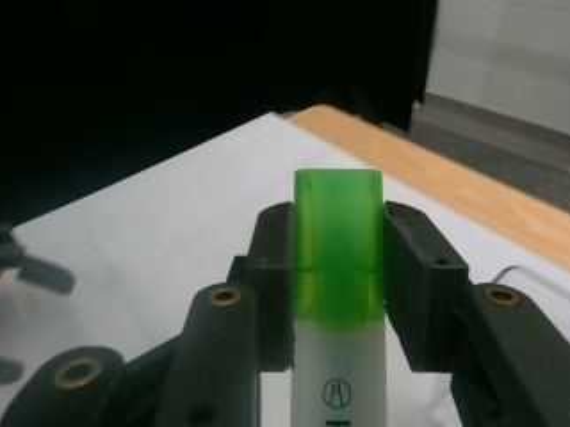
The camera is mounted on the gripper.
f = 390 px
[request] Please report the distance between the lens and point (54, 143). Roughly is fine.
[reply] 73 centimetres.
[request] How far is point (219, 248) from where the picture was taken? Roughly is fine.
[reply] 39 centimetres.
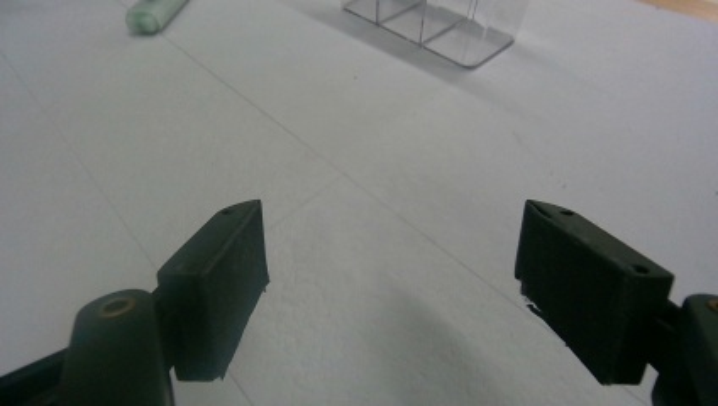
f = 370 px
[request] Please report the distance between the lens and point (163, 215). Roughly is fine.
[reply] 17 centimetres.
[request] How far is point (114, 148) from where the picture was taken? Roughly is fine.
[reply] 20 centimetres.
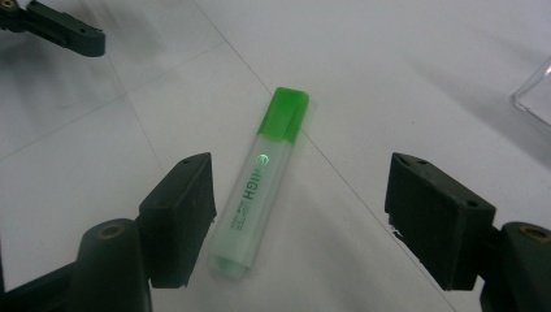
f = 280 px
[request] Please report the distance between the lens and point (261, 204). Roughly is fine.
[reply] 15 centimetres.
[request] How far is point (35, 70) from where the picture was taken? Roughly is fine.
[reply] 24 centimetres.
